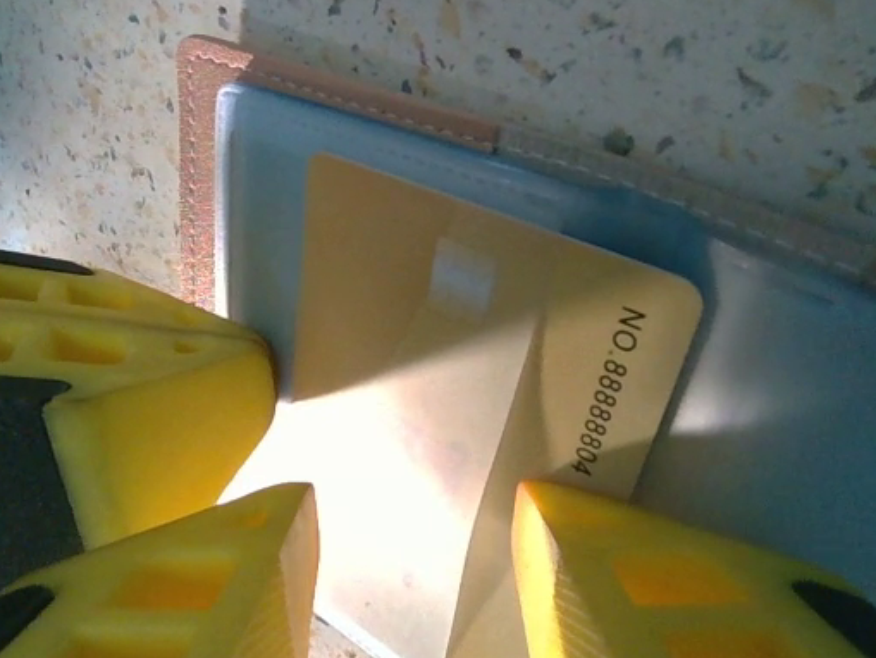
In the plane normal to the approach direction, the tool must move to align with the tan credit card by 1 cm right and 2 cm up.
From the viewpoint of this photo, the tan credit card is 9 cm away.
